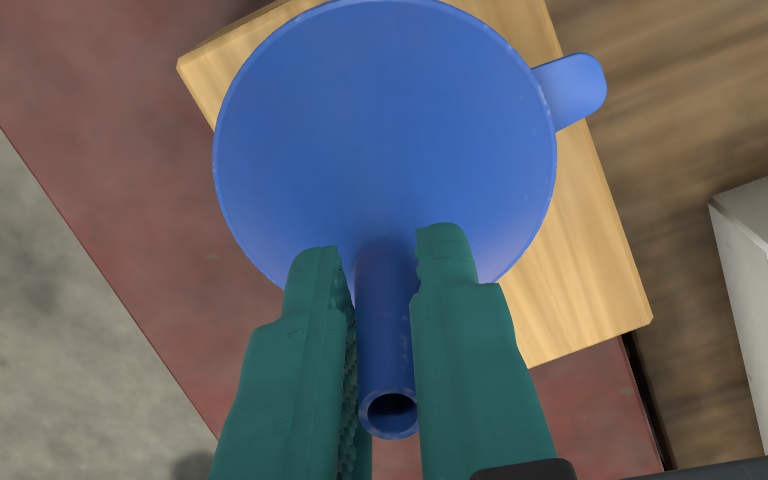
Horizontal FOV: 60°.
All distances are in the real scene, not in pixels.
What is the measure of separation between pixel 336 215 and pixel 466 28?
0.074 metres

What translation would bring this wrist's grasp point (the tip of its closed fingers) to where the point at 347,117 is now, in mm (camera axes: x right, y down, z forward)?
(-11, -44, 25)

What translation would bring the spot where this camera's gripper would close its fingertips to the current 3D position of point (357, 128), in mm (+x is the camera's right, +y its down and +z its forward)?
(-8, -41, 22)

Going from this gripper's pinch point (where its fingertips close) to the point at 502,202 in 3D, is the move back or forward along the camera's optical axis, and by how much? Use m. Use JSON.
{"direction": "forward", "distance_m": 0.040}

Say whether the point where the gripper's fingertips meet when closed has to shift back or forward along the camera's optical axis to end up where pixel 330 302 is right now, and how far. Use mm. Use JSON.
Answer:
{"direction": "back", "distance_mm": 26}

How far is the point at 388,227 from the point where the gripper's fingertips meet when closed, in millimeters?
16

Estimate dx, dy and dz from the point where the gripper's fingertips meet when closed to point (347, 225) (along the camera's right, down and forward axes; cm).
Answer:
(-1.0, -1.5, 1.2)

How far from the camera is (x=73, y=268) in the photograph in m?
1.454

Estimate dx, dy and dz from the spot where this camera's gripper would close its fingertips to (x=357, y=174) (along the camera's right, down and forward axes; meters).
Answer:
(-0.008, -0.028, 0.016)

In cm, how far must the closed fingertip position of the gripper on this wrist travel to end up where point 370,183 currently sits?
2.9

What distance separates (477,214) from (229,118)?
3.34 inches

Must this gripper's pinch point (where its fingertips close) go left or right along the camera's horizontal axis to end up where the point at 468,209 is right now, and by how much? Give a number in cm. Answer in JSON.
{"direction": "right", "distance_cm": 2.2}

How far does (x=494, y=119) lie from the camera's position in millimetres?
191

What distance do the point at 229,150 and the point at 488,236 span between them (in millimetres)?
85

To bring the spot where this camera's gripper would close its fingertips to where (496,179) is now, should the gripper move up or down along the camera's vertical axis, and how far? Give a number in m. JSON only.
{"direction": "up", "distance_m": 0.028}

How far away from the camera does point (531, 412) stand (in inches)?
3.43

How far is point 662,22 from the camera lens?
1.281 feet

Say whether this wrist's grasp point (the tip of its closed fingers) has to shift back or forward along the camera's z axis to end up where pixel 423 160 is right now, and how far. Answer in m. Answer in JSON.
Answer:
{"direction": "forward", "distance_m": 0.019}

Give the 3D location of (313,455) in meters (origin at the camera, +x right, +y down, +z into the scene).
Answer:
(-0.010, 0.029, 0.090)

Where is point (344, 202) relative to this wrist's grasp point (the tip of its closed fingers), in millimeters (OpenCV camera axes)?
(-11, -21, 14)
